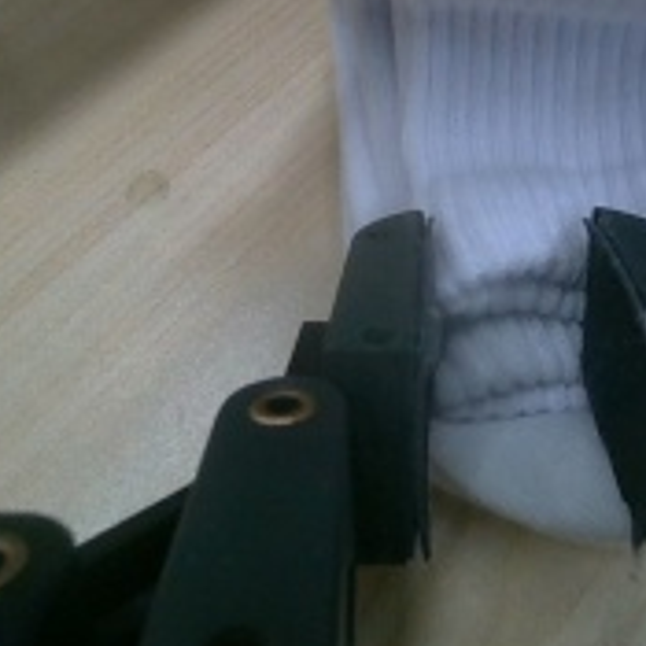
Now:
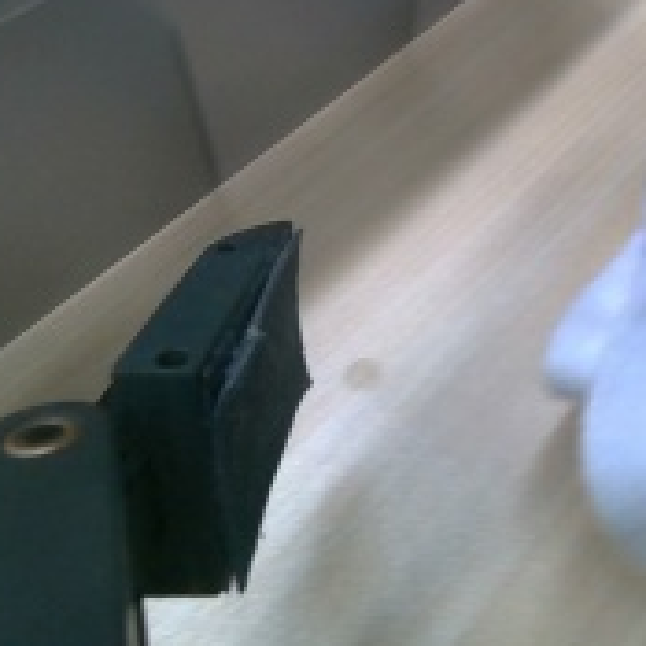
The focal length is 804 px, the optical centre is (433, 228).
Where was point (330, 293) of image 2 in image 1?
[111, 97]
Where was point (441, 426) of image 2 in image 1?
[248, 238]
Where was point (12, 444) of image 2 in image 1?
on the gripper
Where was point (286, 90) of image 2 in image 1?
out of view
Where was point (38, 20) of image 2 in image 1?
out of view
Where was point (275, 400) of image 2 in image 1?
on the gripper
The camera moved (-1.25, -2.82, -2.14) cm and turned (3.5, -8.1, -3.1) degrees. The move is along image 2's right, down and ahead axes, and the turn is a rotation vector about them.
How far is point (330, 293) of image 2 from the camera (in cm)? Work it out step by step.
Same point in image 1: (111, 97)
Lens distortion: small
Corrected for the turn = (111, 97) rotated by (-3.5, 8.1, 3.1) degrees = (244, 138)
Disparity in y = 138 - 293 = -155 px
Pixels from centre = 138 - 228 = -90 px
Depth = (focal length * move down - pixels from centre * move ahead) / disparity = (804 * (-2.82) - (-90) * (-2.14)) / (-155) = (-2267.28 - 192.6) / (-155) = -2459.88 / (-155) = 15.9 cm
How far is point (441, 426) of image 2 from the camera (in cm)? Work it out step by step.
Same point in image 1: (248, 238)
Lens distortion: small
Corrected for the turn = (248, 238) rotated by (-3.5, 8.1, 3.1) degrees = (363, 280)
Disparity in y = 280 - 426 = -146 px
Pixels from centre = 280 - 228 = 52 px
Depth = (focal length * move down - pixels from centre * move ahead) / disparity = (804 * (-2.82) - 52 * (-2.14)) / (-146) = (-2267.28 - (-111.28)) / (-146) = -2156 / (-146) = 14.8 cm
